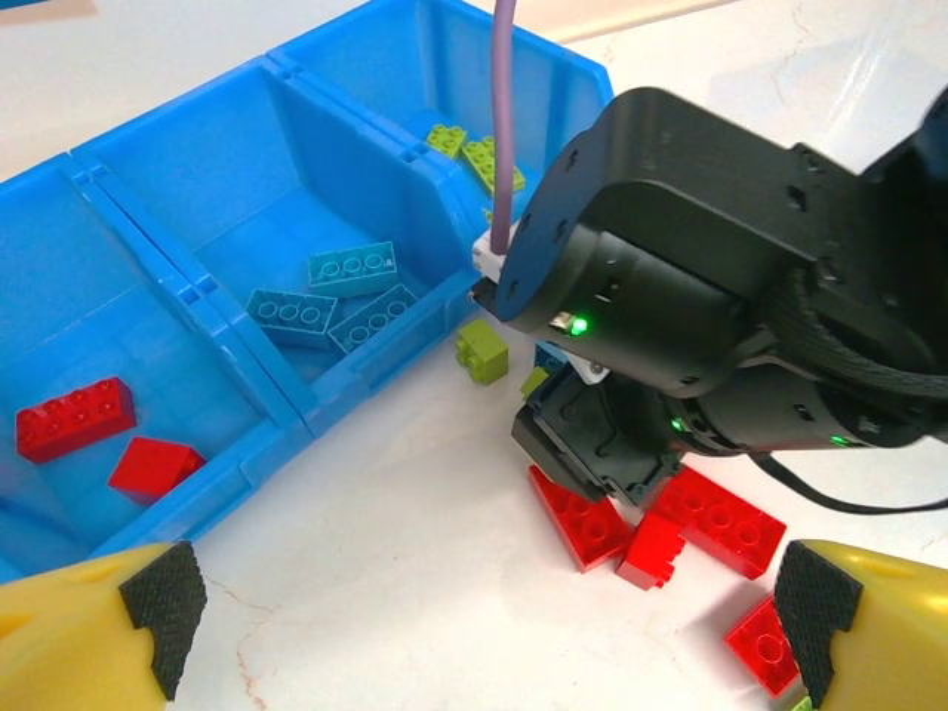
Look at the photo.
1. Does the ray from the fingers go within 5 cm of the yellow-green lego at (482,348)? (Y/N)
N.
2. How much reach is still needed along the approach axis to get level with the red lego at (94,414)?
24.4 cm.
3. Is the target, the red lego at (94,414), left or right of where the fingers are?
Left.
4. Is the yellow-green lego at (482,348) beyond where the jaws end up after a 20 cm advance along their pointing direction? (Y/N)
Y.
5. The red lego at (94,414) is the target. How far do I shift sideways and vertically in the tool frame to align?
Left: 24.6 cm, down: 12.1 cm.
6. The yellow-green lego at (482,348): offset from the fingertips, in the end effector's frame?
Right: 0.1 cm, down: 8.7 cm, forward: 27.0 cm.
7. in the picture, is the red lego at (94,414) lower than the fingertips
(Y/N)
N.
